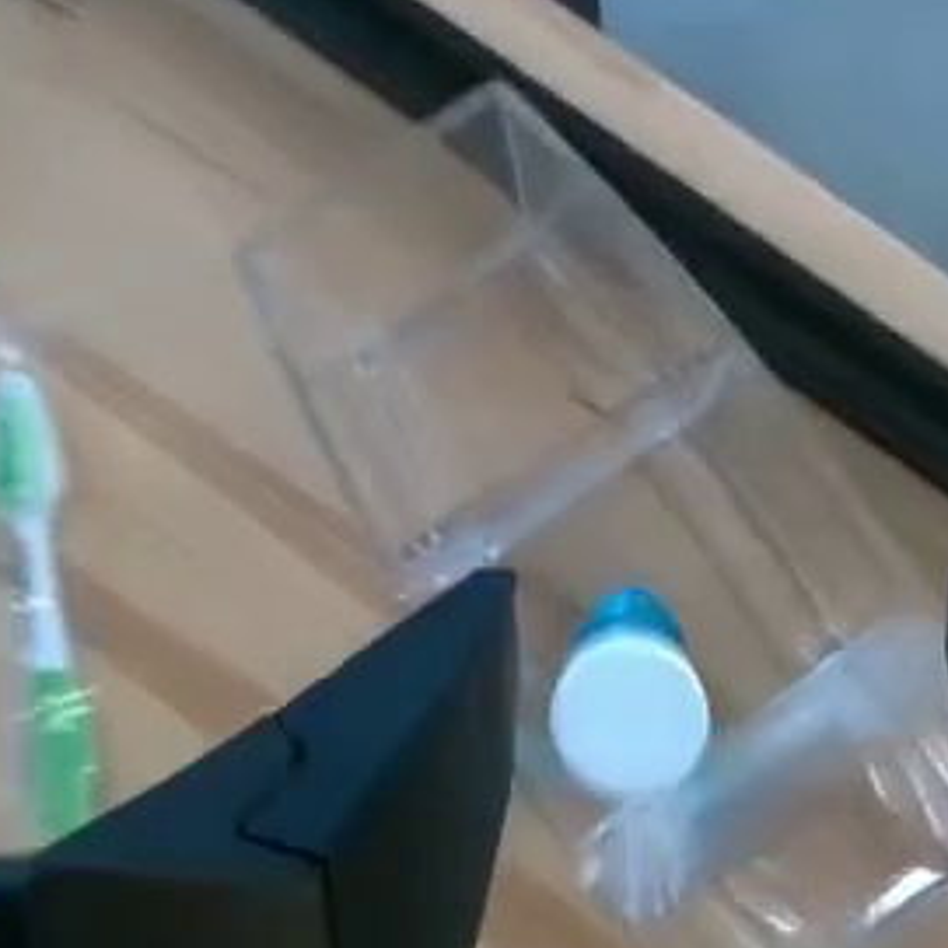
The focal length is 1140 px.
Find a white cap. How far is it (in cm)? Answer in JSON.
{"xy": [631, 708], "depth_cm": 15.8}
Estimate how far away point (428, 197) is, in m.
0.268
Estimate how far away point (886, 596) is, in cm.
26.1
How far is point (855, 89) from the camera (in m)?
1.020
